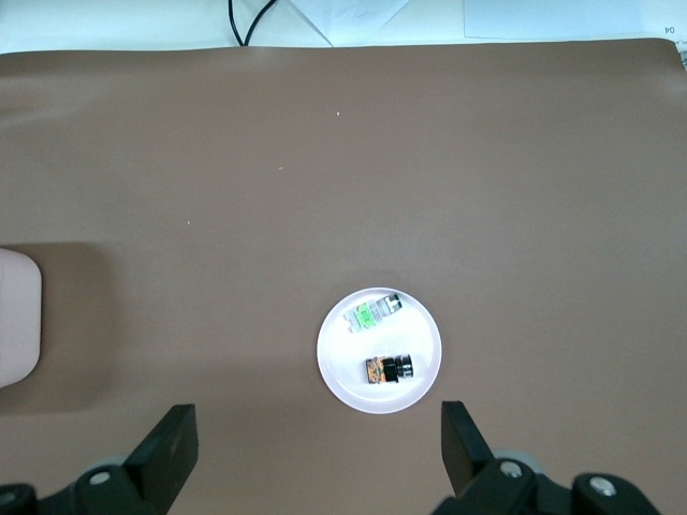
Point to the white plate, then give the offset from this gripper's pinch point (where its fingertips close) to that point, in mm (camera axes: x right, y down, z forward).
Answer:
[345, 370], offset (10, 109, 464)

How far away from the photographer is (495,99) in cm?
67.4

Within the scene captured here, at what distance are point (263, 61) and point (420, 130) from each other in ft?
0.92

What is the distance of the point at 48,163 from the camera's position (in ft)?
2.17

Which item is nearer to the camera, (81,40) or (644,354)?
(644,354)

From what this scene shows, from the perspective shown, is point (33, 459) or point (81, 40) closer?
point (33, 459)

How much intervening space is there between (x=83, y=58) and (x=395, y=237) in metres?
0.59

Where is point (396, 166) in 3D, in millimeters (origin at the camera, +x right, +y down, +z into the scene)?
(81, -147, 661)

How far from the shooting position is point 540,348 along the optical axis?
0.63 metres

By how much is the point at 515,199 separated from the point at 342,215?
0.28 meters

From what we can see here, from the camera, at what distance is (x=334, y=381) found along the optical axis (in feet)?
2.03

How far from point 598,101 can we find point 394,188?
1.207 ft

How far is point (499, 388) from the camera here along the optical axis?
24.67 inches

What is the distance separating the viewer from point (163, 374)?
0.63 meters

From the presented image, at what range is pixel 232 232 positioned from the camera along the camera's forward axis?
0.65 metres

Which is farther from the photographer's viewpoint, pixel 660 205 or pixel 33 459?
pixel 660 205

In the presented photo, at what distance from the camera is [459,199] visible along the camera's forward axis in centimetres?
65.6

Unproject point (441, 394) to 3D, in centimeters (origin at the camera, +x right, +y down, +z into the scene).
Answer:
(14.5, 20.4, 62.6)
